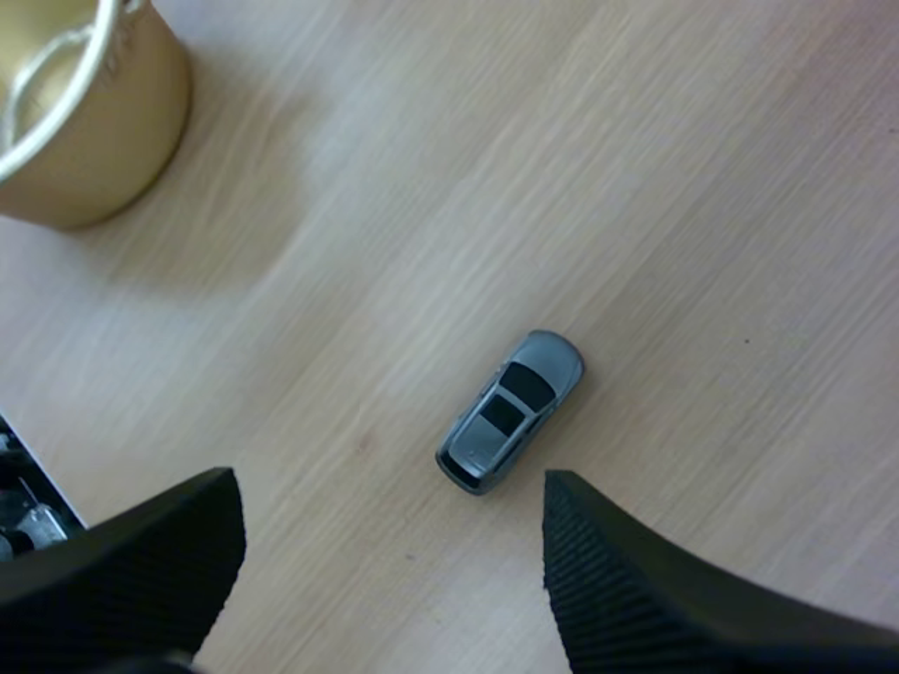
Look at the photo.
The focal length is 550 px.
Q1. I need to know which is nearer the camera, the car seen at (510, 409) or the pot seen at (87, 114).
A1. The car.

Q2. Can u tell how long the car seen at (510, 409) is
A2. Approximately 6.7 cm.

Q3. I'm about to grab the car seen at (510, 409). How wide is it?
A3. Approximately 2.5 cm.

